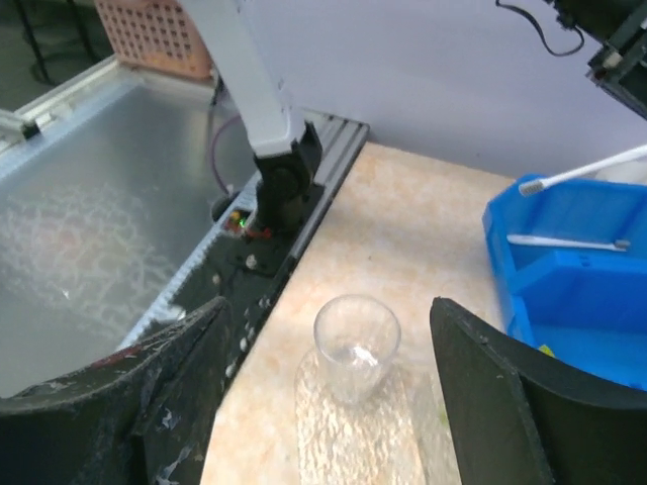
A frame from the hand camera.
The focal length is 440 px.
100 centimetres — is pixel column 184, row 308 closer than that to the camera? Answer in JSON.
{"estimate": true}

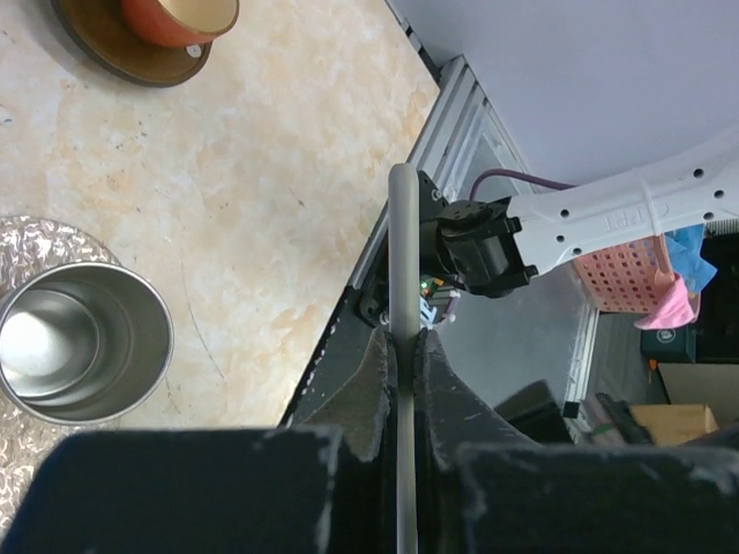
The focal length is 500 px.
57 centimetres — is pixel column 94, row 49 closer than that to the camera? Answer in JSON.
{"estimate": true}

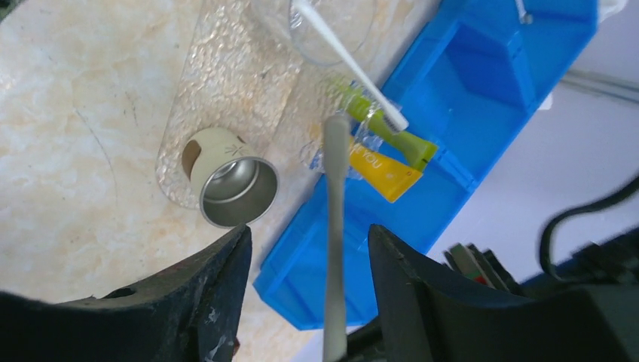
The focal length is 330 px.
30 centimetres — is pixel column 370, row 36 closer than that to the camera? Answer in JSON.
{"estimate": false}

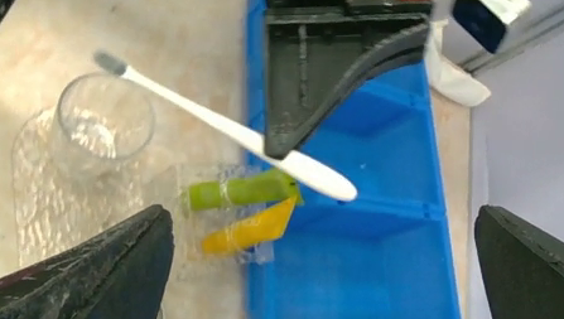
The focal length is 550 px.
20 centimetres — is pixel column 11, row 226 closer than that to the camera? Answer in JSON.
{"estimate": false}

